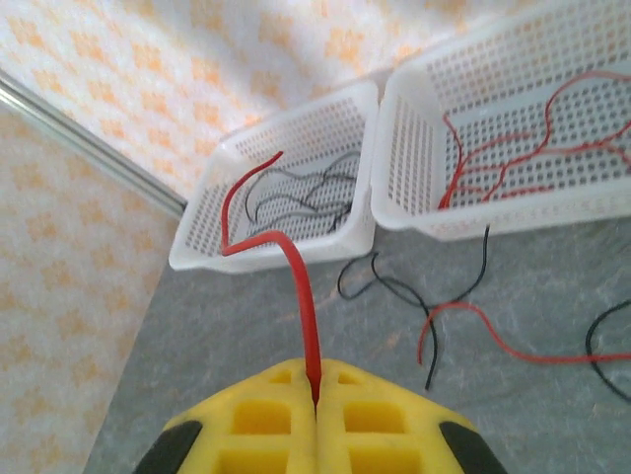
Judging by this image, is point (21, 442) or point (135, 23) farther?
point (21, 442)

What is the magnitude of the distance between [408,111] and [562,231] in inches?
9.26

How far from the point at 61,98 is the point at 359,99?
0.558 meters

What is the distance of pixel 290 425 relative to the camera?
0.216ft

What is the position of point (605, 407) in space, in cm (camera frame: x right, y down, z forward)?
(23.0, 13.9, 30.7)

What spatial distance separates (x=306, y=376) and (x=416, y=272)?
1.325ft

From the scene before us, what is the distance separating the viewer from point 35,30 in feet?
1.914

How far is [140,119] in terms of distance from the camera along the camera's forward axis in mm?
721

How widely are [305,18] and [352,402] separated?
0.524m

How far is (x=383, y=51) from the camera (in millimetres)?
515

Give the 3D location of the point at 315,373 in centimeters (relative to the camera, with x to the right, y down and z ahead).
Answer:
(-0.1, 2.9, 8.1)

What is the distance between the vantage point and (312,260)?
0.550 m

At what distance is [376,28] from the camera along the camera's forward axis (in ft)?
1.602

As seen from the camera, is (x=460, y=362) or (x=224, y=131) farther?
(x=224, y=131)

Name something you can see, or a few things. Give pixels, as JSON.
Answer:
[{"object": "red cable", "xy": [301, 286]}]

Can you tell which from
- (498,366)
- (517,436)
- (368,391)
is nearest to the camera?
(368,391)

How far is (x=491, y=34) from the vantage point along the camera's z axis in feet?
1.487

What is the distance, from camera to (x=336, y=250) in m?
0.494
